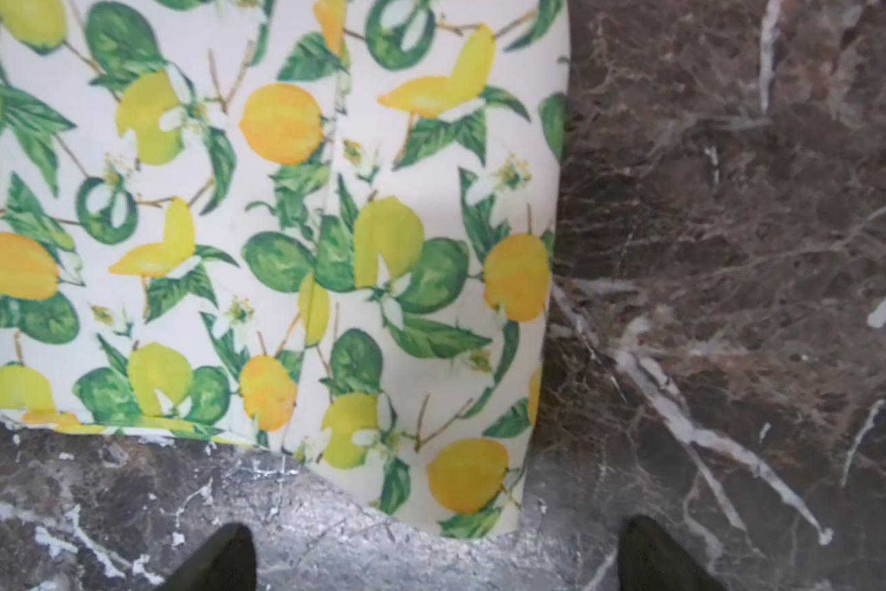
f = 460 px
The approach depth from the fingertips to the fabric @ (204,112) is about 7.7 centimeters.
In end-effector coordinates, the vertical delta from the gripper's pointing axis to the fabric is 7.0 centimeters up.
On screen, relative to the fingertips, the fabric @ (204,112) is higher.
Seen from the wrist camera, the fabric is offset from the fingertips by 6.5 centimeters to the left.
